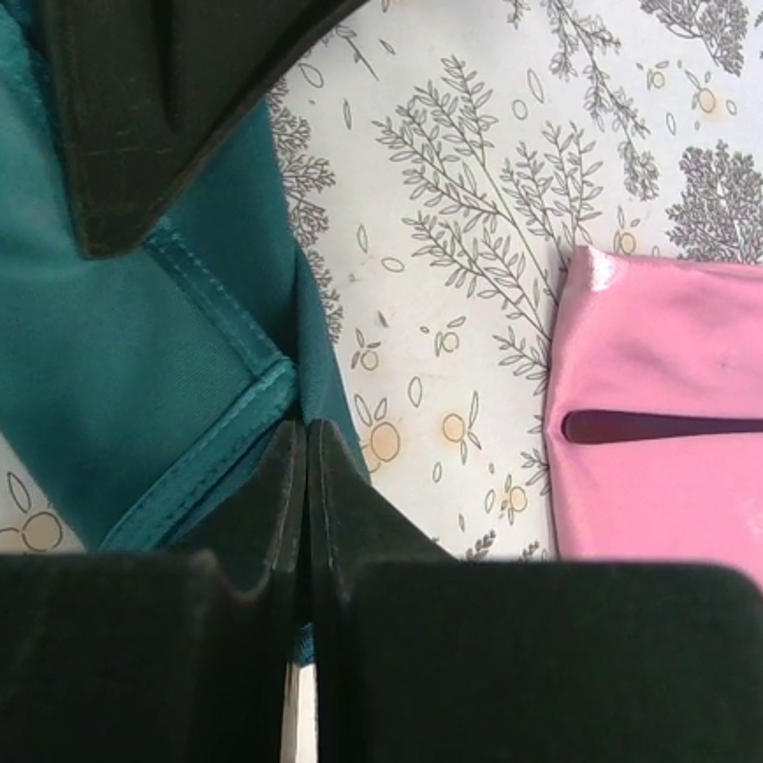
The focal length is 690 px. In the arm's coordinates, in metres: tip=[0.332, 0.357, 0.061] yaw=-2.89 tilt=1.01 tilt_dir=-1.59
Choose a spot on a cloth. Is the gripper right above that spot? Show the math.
Cloth: pixel (733, 340)
Spot straight below the gripper: (251, 431)
Gap right in the picture: about 0.175 m
Gap up in the picture: about 0.030 m
Picture right, in the arm's axes = (cos(yaw), sin(yaw)) = (cos(-2.89), sin(-2.89)) = (-0.969, -0.249)
Picture up, in the arm's axes = (-sin(yaw), cos(yaw)) = (0.249, -0.969)
Move = gap right * picture right + gap up * picture up = 0.175 * (-0.969, -0.249) + 0.030 * (0.249, -0.969) = (-0.162, -0.073) m
New position = tip + move = (0.332, 0.357) + (-0.162, -0.073) = (0.170, 0.284) m
Length of the move = sqrt((-0.162)^2 + (-0.073)^2) = 0.178 m
Lined up (within 0.02 m)? 0.178 >= 0.02, so no
